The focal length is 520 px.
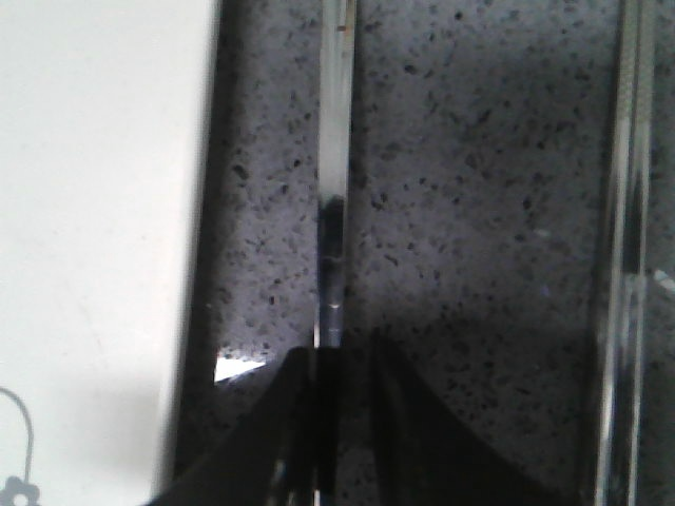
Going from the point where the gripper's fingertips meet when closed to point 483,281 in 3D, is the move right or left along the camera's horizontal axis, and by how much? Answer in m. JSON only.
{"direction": "right", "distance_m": 0.033}

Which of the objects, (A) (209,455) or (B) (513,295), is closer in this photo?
(A) (209,455)

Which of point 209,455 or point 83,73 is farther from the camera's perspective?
point 83,73

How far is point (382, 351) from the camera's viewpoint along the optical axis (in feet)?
0.356

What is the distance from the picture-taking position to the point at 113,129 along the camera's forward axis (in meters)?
0.131

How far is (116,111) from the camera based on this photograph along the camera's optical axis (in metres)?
0.131

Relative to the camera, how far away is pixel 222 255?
0.129m

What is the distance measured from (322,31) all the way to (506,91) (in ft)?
0.156

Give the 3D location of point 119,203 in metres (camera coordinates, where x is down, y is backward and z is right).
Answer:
(-0.009, -0.130, -0.054)

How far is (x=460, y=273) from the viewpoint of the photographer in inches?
4.92

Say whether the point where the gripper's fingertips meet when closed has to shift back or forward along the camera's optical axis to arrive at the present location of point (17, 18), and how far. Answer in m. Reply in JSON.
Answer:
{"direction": "forward", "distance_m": 0.018}

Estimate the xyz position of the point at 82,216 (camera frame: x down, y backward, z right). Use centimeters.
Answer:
(-0.6, -13.1, -6.3)

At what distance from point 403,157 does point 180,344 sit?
6.8 centimetres

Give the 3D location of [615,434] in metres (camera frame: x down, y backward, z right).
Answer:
(0.044, -0.119, 0.064)

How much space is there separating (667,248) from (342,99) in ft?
0.276

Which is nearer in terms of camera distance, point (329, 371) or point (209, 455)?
point (209, 455)

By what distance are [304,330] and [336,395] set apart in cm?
1.7

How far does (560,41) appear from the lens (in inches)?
4.94

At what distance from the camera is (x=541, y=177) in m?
0.125

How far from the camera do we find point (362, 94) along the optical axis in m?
0.128

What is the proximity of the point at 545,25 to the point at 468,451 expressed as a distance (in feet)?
0.336

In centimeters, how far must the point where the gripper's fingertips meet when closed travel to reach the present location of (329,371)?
0.8

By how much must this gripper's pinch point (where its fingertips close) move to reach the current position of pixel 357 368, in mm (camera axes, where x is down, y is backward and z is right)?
(-1, -9, 3)

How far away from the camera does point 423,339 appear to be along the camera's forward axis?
12.5cm

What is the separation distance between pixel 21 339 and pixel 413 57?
0.120 metres
